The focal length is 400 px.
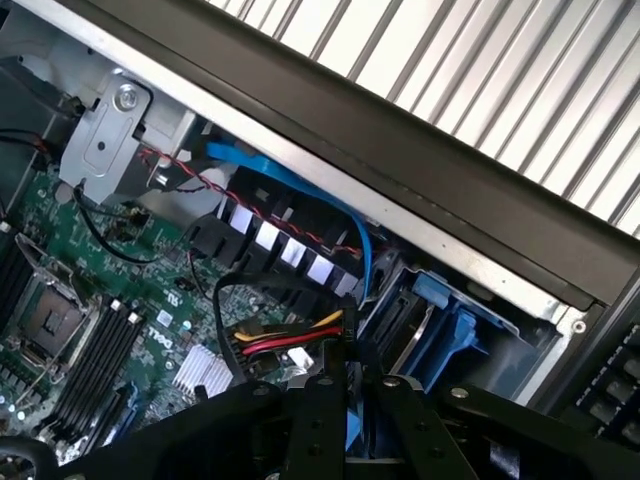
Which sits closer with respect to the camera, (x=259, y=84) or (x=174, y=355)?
(x=259, y=84)

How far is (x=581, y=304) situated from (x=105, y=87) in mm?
309

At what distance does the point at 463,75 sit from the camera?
330mm

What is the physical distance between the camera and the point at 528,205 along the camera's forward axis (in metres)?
0.16

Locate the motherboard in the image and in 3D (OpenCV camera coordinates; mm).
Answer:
(91, 300), at (-215, 53, 368)

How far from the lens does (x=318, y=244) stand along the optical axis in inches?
9.45

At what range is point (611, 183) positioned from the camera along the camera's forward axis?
31.0cm

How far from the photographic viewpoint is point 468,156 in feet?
0.55

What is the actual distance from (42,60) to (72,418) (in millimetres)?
315

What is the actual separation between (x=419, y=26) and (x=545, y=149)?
0.487ft

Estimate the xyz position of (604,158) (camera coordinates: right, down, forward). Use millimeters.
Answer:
(228, -69, 312)

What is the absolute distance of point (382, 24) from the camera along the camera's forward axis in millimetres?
340

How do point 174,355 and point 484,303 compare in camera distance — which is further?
point 174,355

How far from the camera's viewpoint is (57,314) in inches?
14.73

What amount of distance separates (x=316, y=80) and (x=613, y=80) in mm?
278

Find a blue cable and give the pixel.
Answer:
(299, 185)

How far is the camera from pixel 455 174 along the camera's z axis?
163mm

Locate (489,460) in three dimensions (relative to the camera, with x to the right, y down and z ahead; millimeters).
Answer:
(41, 53, 95)

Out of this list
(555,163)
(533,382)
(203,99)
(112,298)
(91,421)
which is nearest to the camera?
(533,382)
